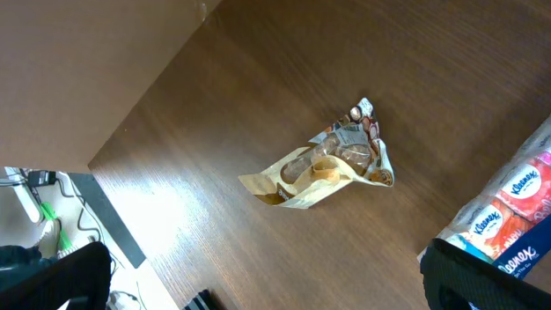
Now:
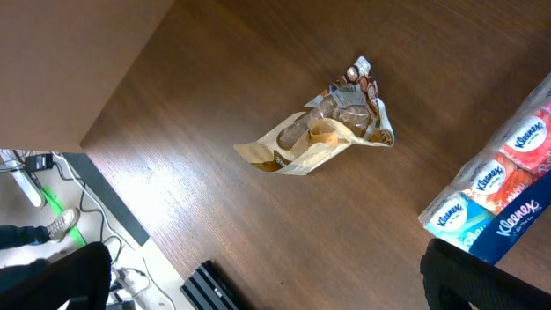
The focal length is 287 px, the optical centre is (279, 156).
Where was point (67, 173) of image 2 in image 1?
[68, 189]
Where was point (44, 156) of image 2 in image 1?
[48, 172]
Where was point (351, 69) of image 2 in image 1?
[354, 109]
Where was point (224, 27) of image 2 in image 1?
[235, 63]
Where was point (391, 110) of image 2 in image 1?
[392, 150]
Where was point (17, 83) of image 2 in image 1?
[37, 106]
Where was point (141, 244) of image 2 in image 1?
[135, 266]
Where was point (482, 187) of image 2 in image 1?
[480, 231]
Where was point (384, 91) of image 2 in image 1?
[385, 131]
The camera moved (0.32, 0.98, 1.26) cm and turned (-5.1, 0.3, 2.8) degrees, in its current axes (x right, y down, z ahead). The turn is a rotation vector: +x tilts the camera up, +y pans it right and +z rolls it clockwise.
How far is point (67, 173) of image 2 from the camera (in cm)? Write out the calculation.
In image 1: (68, 189)
Lens distortion: small
With the camera's turn undone = (68, 189) rotated by (5.1, -0.3, -2.8) degrees = (69, 174)
Disparity in x = 69 - 67 = 2 px, too small to triangulate
Depth by eye ≈ 187.2 cm
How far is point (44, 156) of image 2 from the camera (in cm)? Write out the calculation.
In image 1: (48, 172)
Lens distortion: small
With the camera's turn undone = (48, 172) rotated by (5.1, -0.3, -2.8) degrees = (47, 158)
Disparity in x = 47 - 44 = 3 px, too small to triangulate
Depth by eye ≈ 192.0 cm
